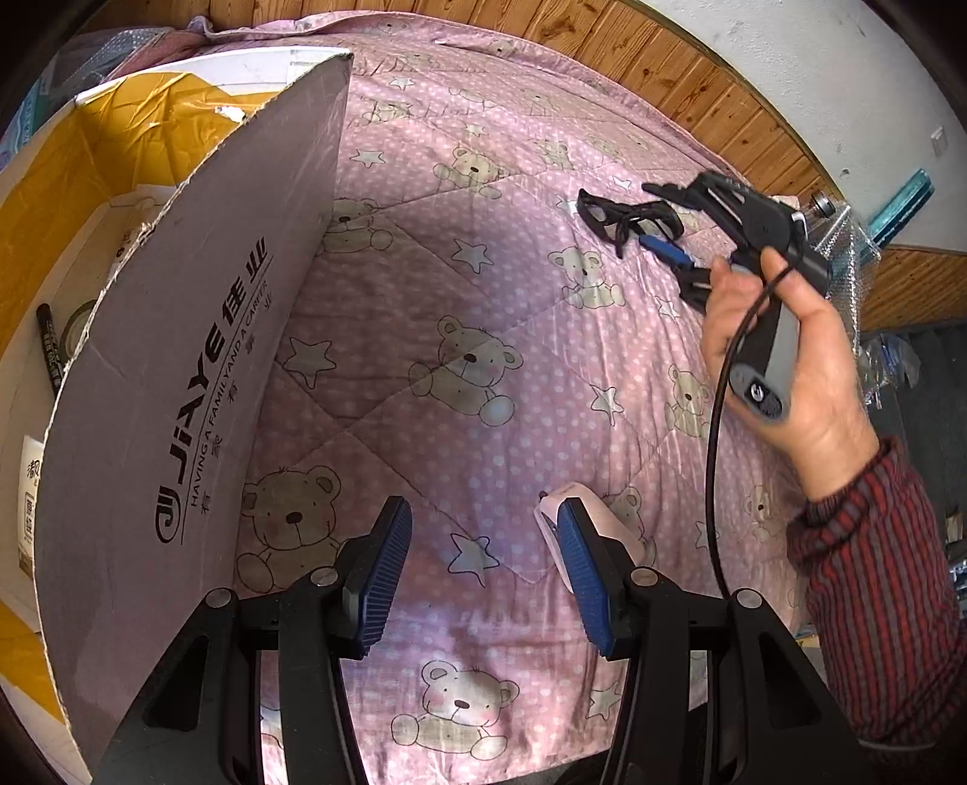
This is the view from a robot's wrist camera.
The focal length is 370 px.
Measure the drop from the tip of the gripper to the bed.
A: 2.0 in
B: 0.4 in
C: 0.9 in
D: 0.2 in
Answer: A: 2.0 in
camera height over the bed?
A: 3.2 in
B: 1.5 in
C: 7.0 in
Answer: C: 7.0 in
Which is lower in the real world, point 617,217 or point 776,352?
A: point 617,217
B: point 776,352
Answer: A: point 617,217
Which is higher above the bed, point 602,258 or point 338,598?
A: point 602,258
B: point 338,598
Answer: B: point 338,598
